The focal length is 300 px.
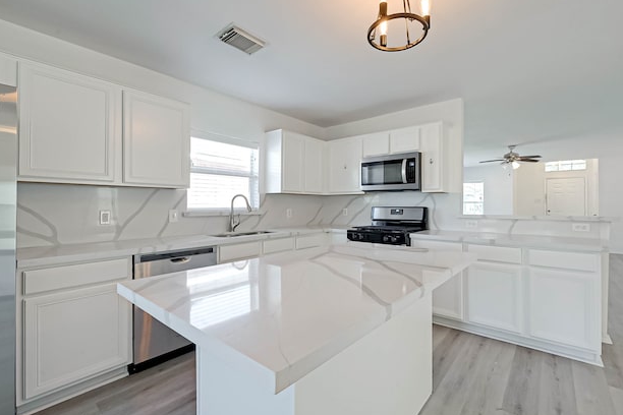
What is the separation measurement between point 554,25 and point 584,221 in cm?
172

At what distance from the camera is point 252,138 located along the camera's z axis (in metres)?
3.54

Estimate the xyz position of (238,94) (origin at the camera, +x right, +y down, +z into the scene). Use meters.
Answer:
(-0.78, -1.22, 3.15)

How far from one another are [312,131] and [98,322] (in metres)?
3.39

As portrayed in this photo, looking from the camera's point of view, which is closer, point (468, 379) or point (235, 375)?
point (235, 375)

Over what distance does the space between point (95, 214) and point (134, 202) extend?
0.30 m

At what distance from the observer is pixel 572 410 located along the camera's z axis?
1.79m

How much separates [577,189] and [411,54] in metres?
8.63

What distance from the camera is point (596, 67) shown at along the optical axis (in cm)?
258

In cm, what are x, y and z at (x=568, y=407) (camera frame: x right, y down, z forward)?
(153, 119, 181)

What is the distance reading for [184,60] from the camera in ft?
7.89

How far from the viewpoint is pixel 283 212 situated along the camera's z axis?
396 centimetres

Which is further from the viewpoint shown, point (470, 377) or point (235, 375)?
point (470, 377)

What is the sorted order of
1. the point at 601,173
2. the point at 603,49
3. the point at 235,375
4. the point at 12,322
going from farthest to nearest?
1. the point at 601,173
2. the point at 603,49
3. the point at 12,322
4. the point at 235,375

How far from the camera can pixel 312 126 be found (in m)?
4.35

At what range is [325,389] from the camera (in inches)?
38.3

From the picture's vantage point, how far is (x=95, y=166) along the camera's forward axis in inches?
81.8

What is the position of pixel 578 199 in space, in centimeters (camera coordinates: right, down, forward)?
(715, -21, 808)

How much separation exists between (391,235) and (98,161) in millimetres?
2631

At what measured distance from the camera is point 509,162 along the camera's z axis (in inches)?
231

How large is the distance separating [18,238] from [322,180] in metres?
3.05

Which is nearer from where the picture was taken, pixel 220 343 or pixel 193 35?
pixel 220 343

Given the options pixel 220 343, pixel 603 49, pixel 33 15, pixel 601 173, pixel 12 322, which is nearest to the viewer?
pixel 220 343
